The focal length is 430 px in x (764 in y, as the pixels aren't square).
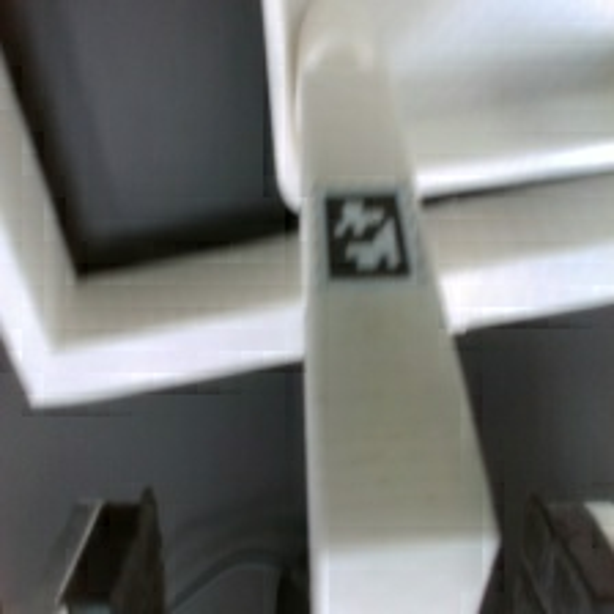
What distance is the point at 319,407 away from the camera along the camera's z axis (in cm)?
8.8

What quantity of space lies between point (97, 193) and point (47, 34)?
0.151 ft

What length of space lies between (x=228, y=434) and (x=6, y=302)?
0.431 feet

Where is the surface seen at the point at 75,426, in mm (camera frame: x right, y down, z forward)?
(-153, 45, 281)

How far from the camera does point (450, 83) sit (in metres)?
0.194

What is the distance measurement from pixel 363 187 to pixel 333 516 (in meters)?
0.059

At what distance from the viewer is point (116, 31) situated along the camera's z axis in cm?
18.6

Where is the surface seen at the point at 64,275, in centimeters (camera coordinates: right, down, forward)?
(-12.8, -0.8, 22.6)

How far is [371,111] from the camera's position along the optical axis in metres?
0.138

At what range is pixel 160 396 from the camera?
27.2cm

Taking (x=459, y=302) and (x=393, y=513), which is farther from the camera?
(x=459, y=302)

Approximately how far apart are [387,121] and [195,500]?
0.772ft

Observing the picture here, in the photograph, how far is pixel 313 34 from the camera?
0.161 metres

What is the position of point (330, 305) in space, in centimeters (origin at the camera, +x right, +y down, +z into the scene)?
(0.4, 0.0, 10.0)

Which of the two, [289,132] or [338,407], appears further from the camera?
[289,132]

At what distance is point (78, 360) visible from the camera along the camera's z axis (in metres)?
0.217

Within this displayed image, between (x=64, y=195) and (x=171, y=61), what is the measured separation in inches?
2.85

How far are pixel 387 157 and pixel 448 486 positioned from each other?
2.50 inches

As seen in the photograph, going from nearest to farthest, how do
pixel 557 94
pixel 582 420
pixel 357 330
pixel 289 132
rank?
pixel 357 330 → pixel 289 132 → pixel 557 94 → pixel 582 420

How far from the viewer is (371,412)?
87 mm

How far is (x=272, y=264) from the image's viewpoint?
8.67 inches

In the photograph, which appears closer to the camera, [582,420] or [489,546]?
[489,546]

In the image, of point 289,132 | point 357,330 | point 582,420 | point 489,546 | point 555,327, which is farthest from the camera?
point 582,420
